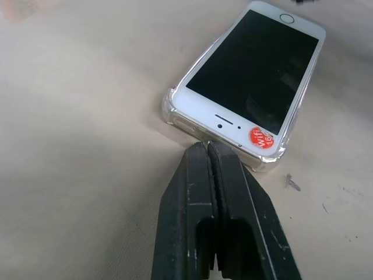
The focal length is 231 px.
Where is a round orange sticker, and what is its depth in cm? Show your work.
Position in the image: (261, 138)
Endpoints: (249, 132), (272, 146)
Size in the image = sqrt((272 - 249)**2 + (146 - 132)**2) = 27 px
Actual size ~ 1.2 cm
Depth = focal length * actual size / size in the image = 231 * 1.2 / 27 = 10.3 cm
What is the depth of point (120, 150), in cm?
10.2
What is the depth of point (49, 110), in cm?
10.6
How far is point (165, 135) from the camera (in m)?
0.11
